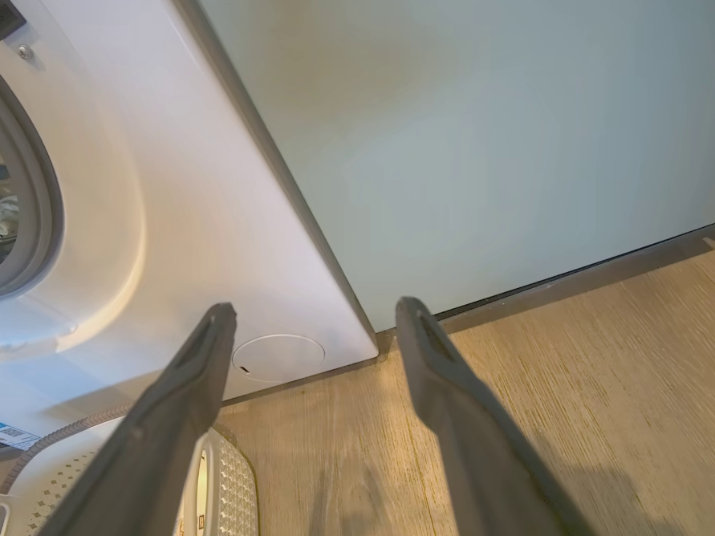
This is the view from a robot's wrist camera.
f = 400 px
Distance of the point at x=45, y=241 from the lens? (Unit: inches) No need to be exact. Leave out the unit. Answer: 12
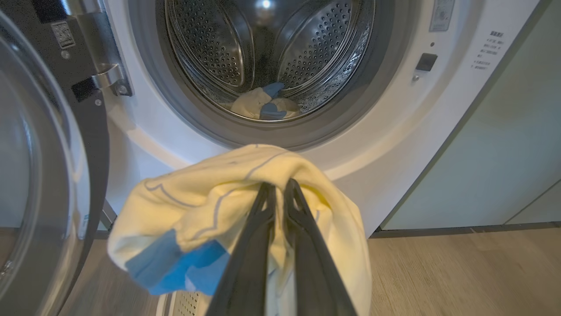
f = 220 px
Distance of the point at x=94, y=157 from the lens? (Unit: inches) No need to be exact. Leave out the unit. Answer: 9
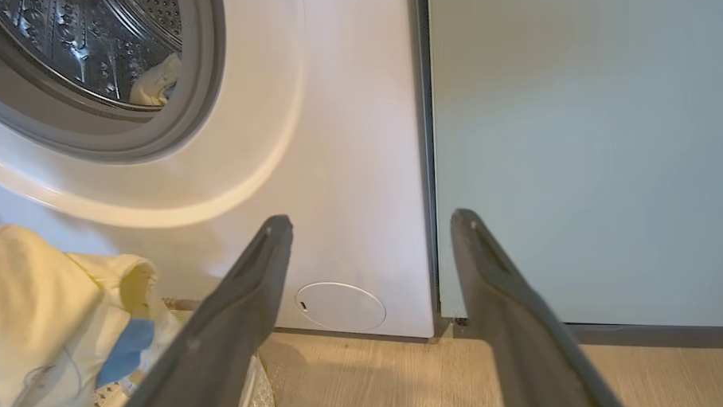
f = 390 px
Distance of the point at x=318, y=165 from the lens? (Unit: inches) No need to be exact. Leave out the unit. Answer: 13
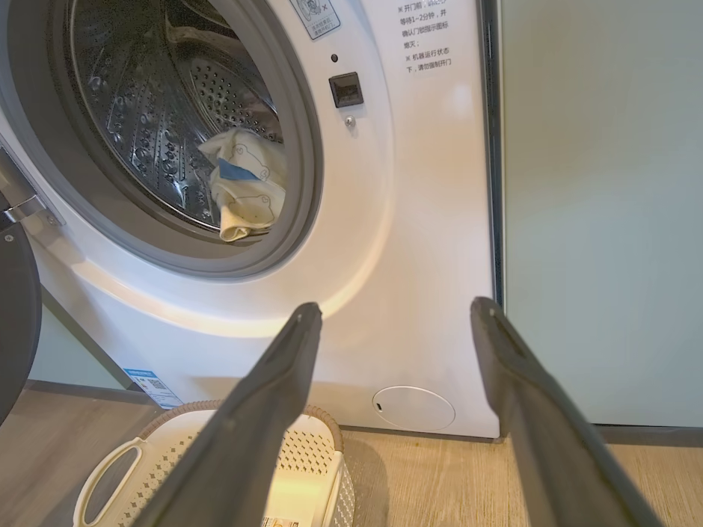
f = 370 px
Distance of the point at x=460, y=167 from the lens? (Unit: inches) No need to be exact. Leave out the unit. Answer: 10
